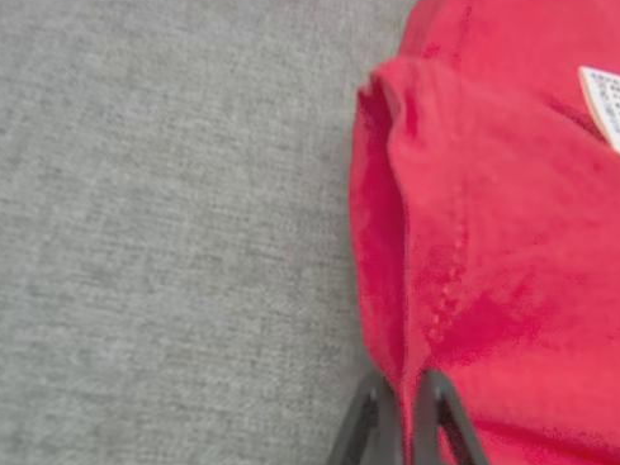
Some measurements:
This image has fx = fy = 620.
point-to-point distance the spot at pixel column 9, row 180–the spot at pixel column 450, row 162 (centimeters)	7.8
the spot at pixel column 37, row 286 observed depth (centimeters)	11.0
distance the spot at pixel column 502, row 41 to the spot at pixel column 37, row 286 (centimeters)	12.8
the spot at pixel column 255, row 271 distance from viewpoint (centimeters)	11.9
